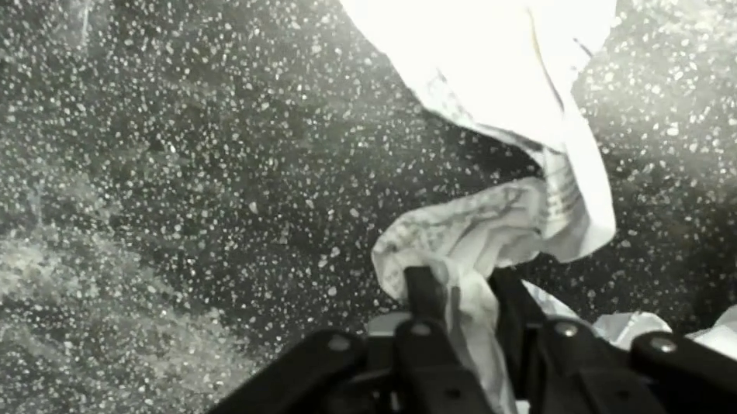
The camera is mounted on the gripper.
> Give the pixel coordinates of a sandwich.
no sandwich in view
> Report the depth value at the surface at (572, 277). No need to be exact.
21cm
